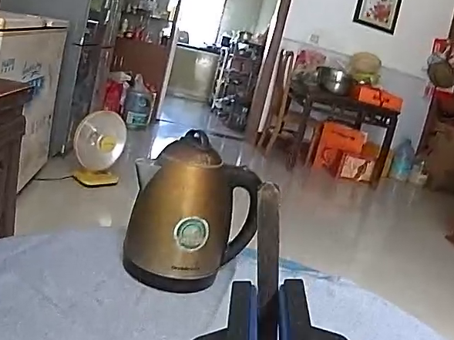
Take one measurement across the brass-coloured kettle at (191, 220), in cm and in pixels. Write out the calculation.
Physical span ≈ 23.7 cm
Edges: (180, 291), (206, 134)
Span in the image = √((206 - 180)² + (291 - 134)²) = 159 px
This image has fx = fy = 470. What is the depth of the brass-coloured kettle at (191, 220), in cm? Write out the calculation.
Depth = focal length × physical span / span in the image = 470 × 23.7 / 159 = 70.1 cm
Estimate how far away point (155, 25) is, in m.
4.477
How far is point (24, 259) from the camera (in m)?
0.644
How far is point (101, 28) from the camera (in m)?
3.241
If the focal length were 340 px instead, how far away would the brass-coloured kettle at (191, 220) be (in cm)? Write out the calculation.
Depth = focal length × physical span / span in the image = 340 × 23.7 / 159 = 50.7 cm
